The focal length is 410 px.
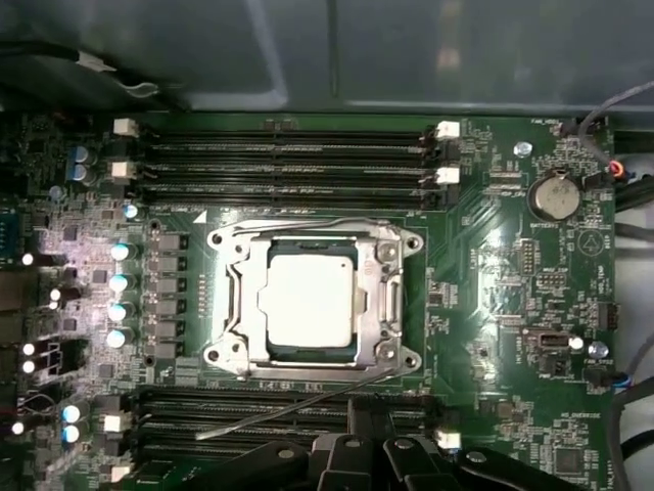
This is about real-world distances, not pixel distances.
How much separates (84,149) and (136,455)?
146 millimetres

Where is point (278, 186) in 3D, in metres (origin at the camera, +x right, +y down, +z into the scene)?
(-0.022, -0.032, 0.196)

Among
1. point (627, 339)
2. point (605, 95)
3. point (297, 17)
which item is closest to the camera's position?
point (297, 17)

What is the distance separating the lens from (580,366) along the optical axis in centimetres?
18.8

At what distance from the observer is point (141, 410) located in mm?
186

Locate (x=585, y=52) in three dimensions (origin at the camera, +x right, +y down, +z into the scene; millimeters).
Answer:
(93, -72, 143)

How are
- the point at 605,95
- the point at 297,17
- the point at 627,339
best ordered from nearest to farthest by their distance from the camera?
the point at 297,17 < the point at 605,95 < the point at 627,339

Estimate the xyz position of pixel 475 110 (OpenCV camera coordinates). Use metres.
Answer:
(0.072, -0.068, 0.192)

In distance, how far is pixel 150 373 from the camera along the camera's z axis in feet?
0.642

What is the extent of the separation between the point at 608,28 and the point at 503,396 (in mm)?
152

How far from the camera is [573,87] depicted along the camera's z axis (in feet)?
0.552

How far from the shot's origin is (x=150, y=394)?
0.191 m

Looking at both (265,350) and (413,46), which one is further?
(265,350)

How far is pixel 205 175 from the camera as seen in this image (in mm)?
197

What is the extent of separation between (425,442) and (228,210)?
0.135 metres

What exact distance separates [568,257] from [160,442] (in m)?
0.212

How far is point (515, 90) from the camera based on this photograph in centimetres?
17.3

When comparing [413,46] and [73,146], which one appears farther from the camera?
[73,146]

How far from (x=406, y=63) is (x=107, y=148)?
0.490 feet

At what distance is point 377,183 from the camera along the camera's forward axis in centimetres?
19.3

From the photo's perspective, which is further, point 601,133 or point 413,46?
point 601,133

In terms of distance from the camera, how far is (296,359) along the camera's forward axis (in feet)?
0.626

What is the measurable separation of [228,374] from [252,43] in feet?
0.472
